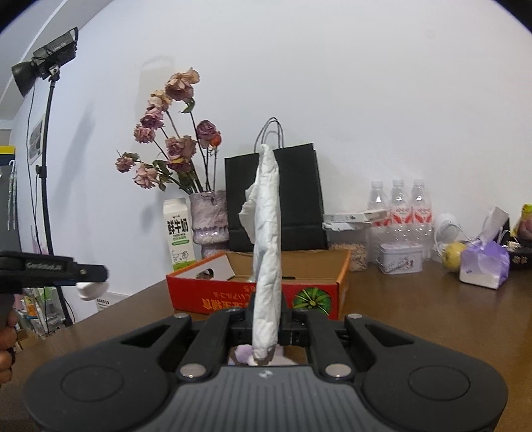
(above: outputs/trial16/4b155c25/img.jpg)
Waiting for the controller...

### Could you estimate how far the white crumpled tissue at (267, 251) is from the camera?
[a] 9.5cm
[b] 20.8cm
a

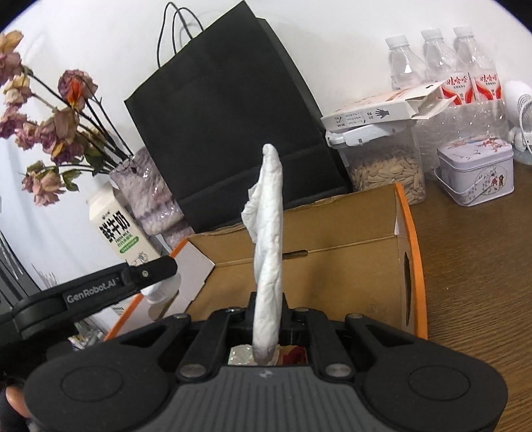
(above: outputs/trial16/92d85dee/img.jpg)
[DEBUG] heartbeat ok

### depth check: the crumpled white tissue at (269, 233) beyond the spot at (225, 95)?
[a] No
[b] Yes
a

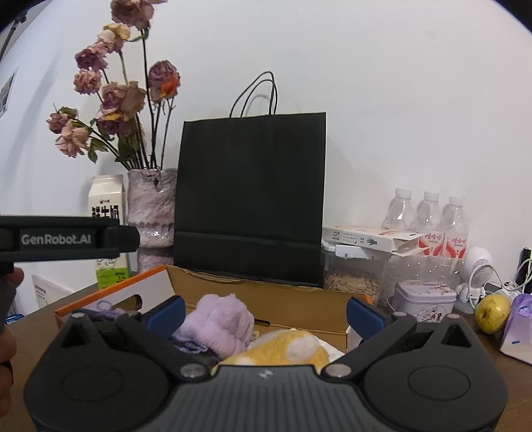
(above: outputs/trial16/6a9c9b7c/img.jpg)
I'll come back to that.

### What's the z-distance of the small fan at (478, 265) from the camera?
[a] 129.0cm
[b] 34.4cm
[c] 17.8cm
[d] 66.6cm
b

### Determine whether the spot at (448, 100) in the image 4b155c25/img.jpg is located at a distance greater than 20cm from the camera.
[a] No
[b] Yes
b

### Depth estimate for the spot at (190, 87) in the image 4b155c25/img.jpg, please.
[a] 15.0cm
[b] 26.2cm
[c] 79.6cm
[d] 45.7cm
d

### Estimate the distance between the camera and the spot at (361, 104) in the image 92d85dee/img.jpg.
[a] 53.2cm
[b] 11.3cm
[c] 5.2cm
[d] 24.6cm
d

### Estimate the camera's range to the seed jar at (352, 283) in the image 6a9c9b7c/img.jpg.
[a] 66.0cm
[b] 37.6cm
b

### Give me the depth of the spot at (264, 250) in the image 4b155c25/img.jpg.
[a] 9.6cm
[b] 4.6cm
a

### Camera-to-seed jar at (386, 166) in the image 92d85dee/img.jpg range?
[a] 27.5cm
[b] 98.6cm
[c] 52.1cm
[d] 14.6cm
a

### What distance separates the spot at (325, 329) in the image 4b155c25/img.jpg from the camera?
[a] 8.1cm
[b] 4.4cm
a

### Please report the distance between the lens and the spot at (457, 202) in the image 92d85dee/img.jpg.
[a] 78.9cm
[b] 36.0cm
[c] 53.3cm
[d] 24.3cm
d

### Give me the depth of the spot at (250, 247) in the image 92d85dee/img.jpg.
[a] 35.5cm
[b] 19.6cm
a

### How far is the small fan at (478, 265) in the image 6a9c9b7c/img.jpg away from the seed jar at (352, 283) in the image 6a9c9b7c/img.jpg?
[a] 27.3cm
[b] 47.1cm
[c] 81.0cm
a

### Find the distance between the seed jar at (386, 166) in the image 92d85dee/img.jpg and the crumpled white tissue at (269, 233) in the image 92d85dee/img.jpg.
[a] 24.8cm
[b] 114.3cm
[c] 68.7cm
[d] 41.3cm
a

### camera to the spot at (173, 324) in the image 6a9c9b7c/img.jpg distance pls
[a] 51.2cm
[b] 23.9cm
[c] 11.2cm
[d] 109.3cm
c

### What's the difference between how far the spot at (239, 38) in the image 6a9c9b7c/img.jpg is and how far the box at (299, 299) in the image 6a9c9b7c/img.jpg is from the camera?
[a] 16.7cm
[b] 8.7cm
b

